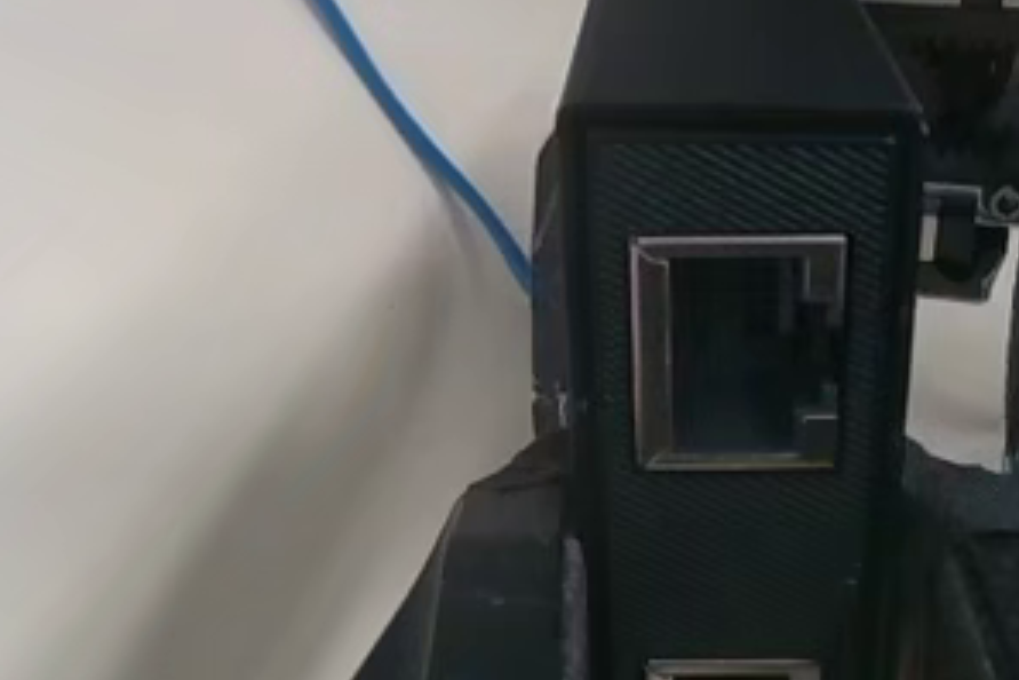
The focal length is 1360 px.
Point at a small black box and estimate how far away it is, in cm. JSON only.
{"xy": [735, 369], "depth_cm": 8.1}
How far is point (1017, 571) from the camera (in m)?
0.07
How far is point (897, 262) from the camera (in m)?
0.08
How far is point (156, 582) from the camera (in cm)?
23.2
